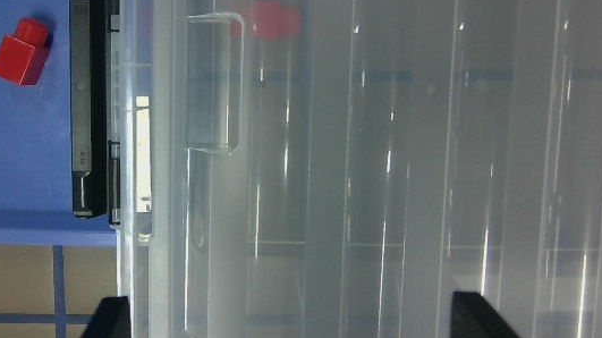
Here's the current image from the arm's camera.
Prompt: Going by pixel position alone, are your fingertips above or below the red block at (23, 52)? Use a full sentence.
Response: The fingertips appear below the red block at (23, 52) in the frame.

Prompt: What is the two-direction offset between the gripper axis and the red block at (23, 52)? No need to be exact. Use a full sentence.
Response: Aiming the tool tip at the red block at (23, 52) without moving forward requires 0.21 m to the left and 0.08 m up.

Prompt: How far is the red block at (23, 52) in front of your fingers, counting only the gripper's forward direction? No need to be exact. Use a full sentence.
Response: Looking down the gripper's axis, the fingertips are behind the red block at (23, 52) by 0.30 m.

